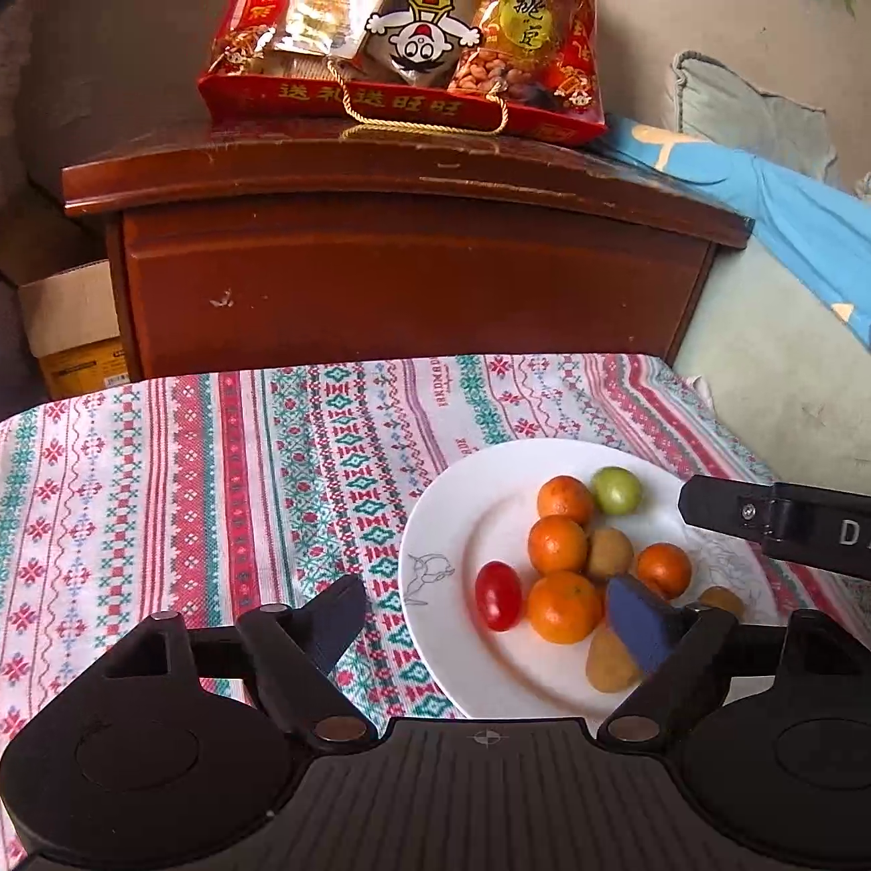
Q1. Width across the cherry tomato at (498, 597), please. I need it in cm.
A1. ~2.2 cm.

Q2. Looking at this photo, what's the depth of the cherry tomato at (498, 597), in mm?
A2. ~211 mm.

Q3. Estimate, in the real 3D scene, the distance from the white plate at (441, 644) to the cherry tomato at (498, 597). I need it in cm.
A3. ~3.3 cm.

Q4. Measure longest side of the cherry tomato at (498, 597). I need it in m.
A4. ~0.032 m.

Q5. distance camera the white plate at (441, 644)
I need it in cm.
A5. ~19.5 cm.

